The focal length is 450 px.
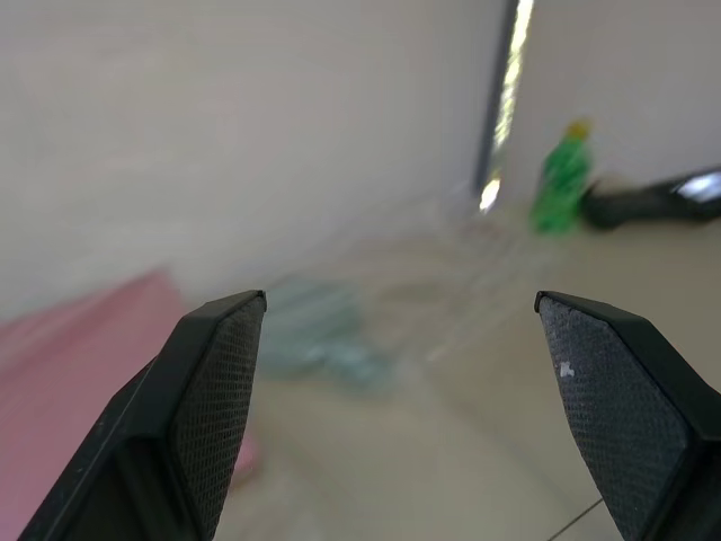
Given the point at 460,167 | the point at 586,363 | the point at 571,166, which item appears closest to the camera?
the point at 586,363

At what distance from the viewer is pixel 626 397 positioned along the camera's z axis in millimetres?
71

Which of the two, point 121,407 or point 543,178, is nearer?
point 121,407

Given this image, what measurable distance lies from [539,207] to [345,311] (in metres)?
0.34

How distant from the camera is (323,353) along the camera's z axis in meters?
0.44

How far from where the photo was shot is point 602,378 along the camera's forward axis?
0.255 feet

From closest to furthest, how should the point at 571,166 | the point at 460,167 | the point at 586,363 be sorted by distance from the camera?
the point at 586,363
the point at 571,166
the point at 460,167

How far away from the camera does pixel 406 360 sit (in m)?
0.44

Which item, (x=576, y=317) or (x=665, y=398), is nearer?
(x=665, y=398)

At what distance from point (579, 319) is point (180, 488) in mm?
74

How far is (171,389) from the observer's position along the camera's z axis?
63 millimetres

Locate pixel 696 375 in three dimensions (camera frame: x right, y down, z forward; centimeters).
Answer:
(4.9, 1.5, 6.5)

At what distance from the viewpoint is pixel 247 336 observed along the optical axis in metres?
0.09

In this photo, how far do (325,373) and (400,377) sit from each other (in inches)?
2.86

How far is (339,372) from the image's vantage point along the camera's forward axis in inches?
16.70

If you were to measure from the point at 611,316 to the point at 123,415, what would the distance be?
7.9cm

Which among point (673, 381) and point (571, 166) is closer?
point (673, 381)

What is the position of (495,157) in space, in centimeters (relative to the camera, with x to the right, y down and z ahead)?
(25.6, -22.2, 85.1)

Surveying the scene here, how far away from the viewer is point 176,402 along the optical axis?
2.41 inches

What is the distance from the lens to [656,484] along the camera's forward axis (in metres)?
0.07

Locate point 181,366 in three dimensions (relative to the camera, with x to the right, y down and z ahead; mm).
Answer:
(-27, 14, 67)

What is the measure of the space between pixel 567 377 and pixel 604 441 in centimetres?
1.7
